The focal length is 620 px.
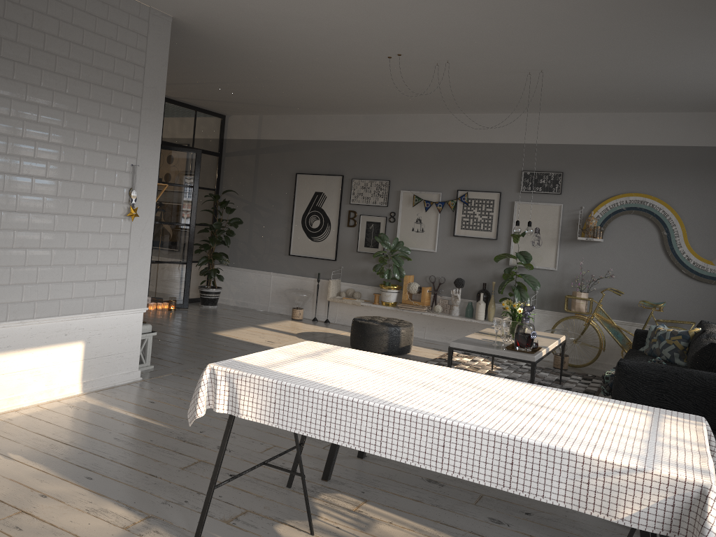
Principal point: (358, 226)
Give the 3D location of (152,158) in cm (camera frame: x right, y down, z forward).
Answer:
(-167, -55, 501)

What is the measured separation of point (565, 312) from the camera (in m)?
7.41

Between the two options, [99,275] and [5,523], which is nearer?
[5,523]

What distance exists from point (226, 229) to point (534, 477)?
27.4ft

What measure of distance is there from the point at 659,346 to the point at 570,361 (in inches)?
62.8

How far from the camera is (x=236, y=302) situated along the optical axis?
969cm

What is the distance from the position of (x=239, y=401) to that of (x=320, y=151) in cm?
683

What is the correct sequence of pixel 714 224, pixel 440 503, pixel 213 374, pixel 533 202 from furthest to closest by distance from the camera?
1. pixel 533 202
2. pixel 714 224
3. pixel 440 503
4. pixel 213 374

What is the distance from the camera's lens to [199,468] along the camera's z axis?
11.3 ft

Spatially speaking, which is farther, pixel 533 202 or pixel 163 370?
pixel 533 202

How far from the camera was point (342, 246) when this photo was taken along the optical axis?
8.86 m

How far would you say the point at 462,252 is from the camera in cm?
803

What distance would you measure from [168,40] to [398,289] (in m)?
4.43

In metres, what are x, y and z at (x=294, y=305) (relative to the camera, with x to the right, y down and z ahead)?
(-0.91, 1.12, 8.77)

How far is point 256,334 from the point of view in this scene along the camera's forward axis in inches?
295

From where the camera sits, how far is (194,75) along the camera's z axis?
23.7ft

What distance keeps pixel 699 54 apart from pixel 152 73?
4332 mm

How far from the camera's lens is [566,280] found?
7.42 meters

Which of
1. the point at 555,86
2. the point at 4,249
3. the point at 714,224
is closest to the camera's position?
the point at 4,249

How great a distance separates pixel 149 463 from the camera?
3.45 meters

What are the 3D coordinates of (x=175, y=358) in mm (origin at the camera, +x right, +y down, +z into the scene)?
(-1746, 1266, 5929)

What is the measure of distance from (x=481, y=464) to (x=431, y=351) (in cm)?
541

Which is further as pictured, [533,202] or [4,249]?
[533,202]
